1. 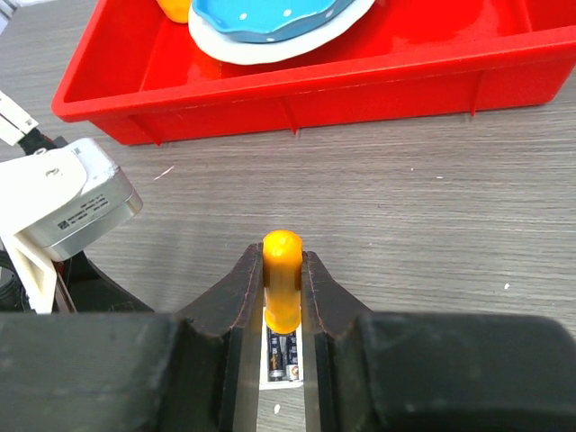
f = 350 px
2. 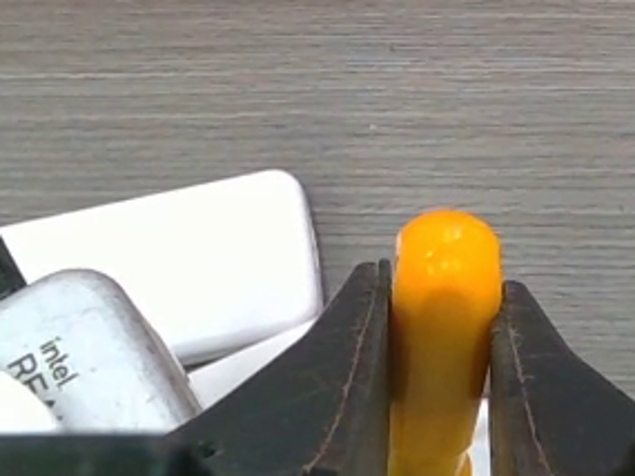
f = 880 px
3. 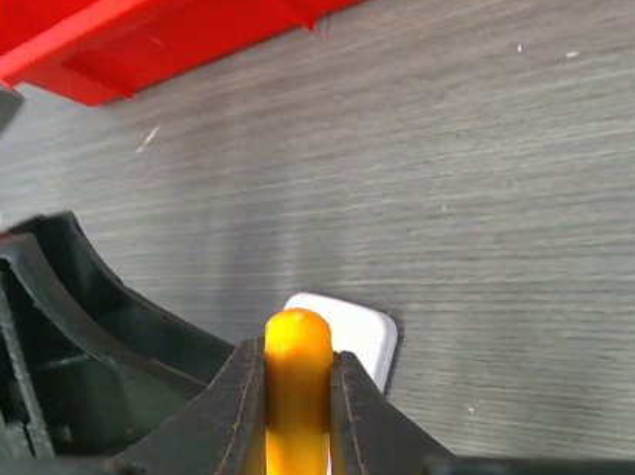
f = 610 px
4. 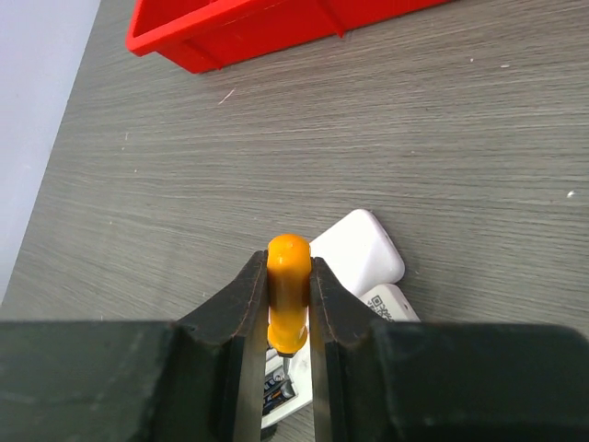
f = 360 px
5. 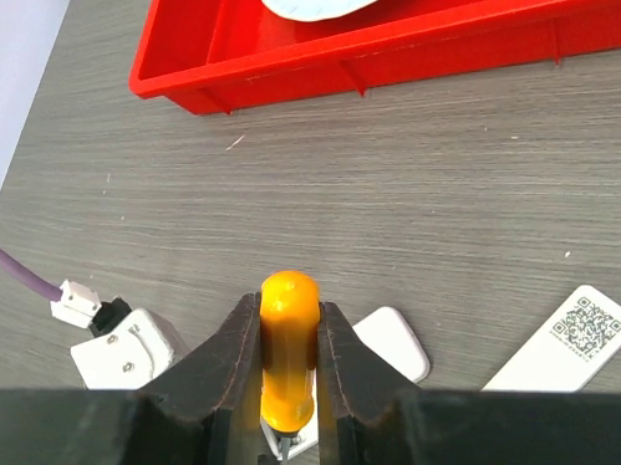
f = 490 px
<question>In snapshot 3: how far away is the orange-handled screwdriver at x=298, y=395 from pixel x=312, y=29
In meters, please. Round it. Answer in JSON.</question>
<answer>{"answer_m": 0.22}</answer>
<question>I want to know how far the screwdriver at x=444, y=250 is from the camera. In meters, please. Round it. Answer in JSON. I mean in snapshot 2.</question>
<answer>{"answer_m": 0.12}</answer>
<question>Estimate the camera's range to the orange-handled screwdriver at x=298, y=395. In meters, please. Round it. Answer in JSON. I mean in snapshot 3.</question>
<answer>{"answer_m": 0.13}</answer>
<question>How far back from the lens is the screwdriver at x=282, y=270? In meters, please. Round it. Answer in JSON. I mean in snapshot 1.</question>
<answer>{"answer_m": 0.13}</answer>
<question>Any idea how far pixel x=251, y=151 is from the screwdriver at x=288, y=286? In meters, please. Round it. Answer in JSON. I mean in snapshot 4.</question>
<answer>{"answer_m": 0.23}</answer>
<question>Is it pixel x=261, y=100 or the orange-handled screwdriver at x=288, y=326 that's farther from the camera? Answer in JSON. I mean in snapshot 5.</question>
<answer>{"answer": "pixel x=261, y=100"}</answer>
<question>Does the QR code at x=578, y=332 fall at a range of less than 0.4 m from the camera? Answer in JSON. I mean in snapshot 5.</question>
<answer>{"answer": true}</answer>
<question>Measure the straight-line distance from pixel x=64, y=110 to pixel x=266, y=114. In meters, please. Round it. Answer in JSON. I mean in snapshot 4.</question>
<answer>{"answer_m": 0.48}</answer>
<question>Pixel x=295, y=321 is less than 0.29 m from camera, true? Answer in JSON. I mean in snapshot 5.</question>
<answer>{"answer": true}</answer>
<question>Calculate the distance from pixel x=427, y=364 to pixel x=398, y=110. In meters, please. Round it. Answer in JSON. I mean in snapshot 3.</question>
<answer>{"answer_m": 0.11}</answer>
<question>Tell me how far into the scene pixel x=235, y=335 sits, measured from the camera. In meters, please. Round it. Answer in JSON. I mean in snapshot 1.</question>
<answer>{"answer_m": 0.06}</answer>
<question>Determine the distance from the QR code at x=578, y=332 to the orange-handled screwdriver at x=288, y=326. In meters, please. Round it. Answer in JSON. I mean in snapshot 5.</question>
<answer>{"answer_m": 0.22}</answer>
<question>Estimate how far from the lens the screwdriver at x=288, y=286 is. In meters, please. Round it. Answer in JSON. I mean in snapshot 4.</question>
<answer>{"answer_m": 0.12}</answer>
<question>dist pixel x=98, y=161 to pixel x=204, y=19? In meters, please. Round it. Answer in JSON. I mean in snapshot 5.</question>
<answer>{"answer_m": 0.21}</answer>
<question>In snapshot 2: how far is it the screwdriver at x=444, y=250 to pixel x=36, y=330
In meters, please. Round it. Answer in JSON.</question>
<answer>{"answer_m": 0.05}</answer>
